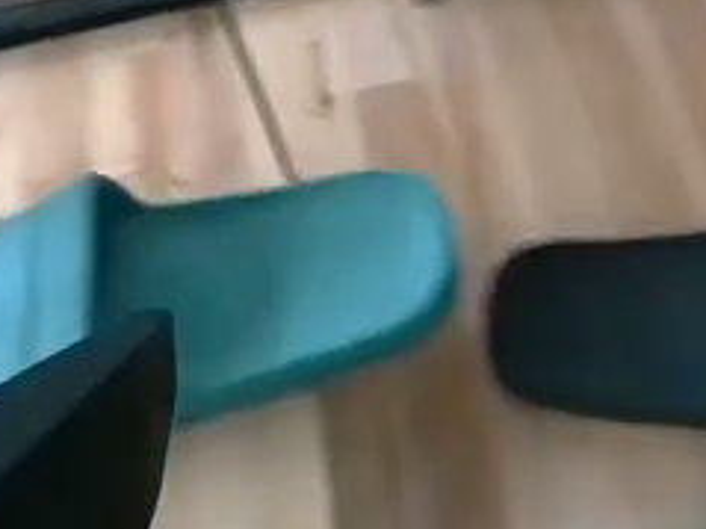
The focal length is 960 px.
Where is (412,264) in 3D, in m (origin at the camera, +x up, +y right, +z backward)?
(0.000, 0.023, -0.364)

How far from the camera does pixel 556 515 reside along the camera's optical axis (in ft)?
1.291

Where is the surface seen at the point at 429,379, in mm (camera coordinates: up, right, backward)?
(-50, 34, -430)

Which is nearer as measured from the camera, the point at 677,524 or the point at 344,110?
the point at 677,524

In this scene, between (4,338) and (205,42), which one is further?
(205,42)

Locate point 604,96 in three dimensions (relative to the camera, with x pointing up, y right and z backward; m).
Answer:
(0.087, 0.129, -0.482)

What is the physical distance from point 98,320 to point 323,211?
3.76 inches

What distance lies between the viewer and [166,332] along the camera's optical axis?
0.105m

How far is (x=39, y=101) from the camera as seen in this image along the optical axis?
542 millimetres

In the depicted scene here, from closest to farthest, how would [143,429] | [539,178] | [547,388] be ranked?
1. [143,429]
2. [547,388]
3. [539,178]

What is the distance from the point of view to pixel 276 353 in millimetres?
363

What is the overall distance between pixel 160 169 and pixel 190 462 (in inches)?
7.18

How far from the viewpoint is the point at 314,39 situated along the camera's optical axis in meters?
0.532

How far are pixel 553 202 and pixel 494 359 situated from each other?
0.326 ft

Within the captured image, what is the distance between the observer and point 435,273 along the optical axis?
35.8 cm

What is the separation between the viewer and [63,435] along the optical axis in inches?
3.07

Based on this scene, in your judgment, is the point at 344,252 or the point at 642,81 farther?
the point at 642,81

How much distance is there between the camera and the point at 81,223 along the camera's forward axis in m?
0.363

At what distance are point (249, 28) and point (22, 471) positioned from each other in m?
0.498

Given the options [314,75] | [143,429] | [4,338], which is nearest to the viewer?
[143,429]

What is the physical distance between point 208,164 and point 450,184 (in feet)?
0.421

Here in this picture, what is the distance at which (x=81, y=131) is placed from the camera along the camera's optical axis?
0.528 meters

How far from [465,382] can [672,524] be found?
102 mm
